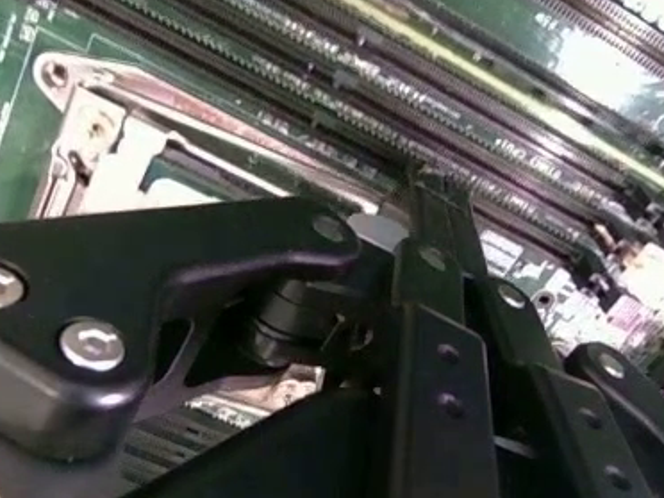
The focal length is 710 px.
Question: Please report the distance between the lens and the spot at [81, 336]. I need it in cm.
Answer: 7.3

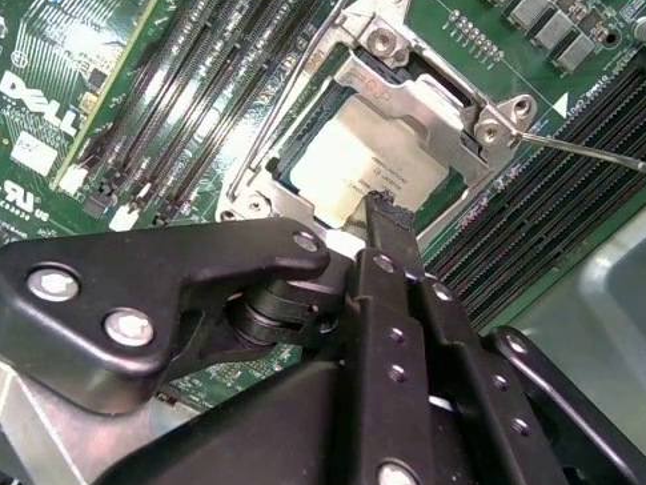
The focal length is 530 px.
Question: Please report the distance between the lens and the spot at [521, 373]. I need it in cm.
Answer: 11.3

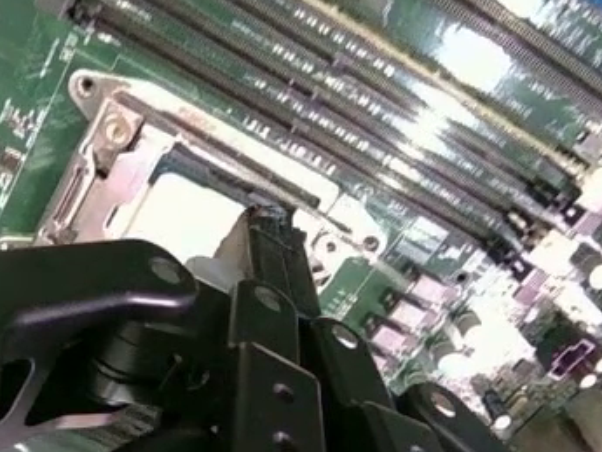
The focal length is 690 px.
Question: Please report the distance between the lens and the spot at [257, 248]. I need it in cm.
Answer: 14.1

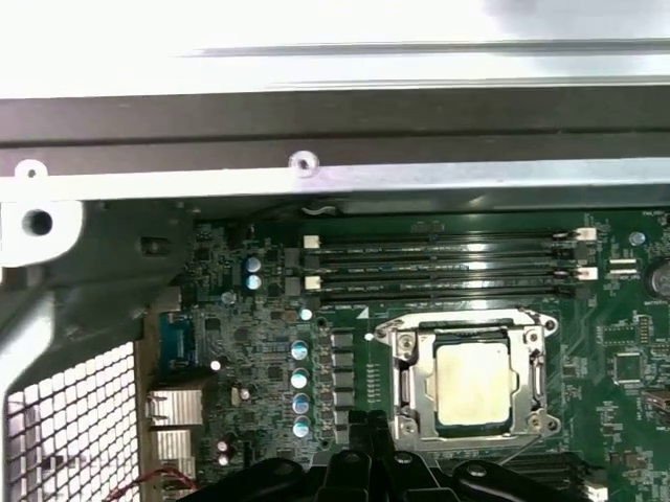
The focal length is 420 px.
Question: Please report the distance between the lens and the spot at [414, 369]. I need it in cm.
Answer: 21.9

